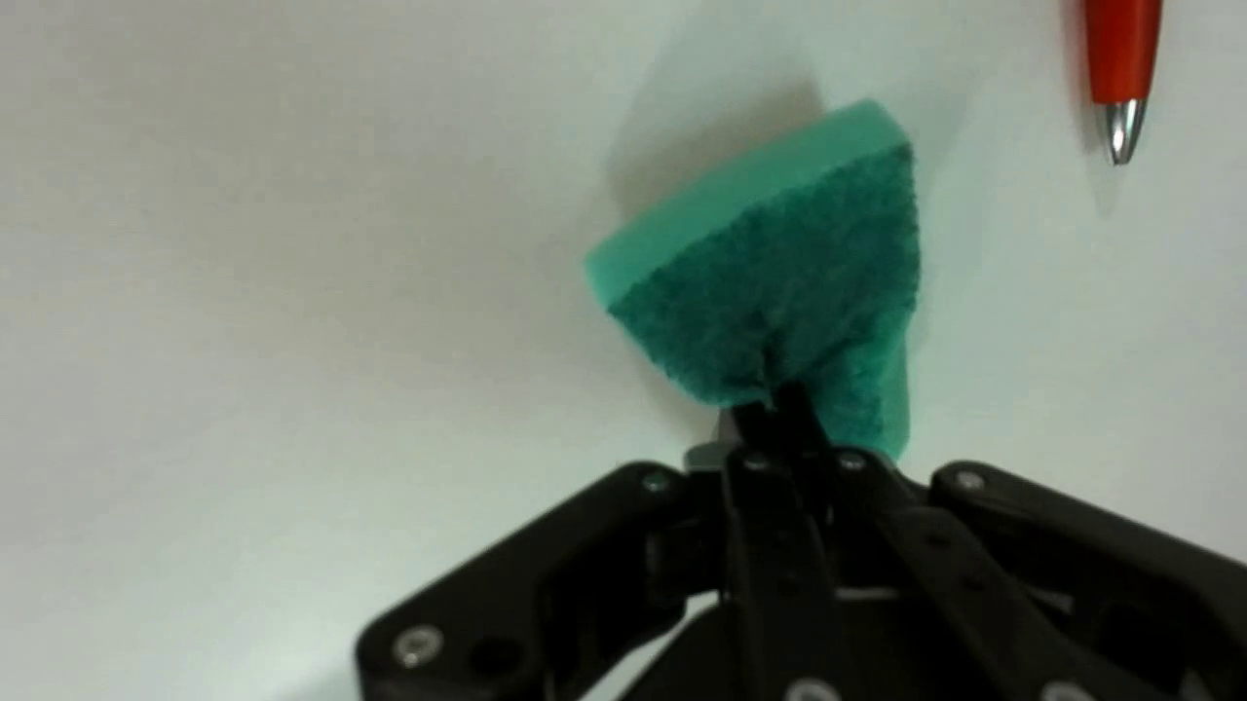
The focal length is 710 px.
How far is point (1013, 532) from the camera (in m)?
0.11
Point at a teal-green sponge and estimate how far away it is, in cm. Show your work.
Location: (810, 264)
Endpoints: (588, 257), (920, 283)
Span in the image = sqrt((920 - 588)^2 + (283 - 257)^2) = 333 px
Actual span: about 6.9 cm
Depth = focal length * actual span / span in the image = 710 * 6.9 / 333 = 14.7 cm
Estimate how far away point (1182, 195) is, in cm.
17.7
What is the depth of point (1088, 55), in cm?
15.6
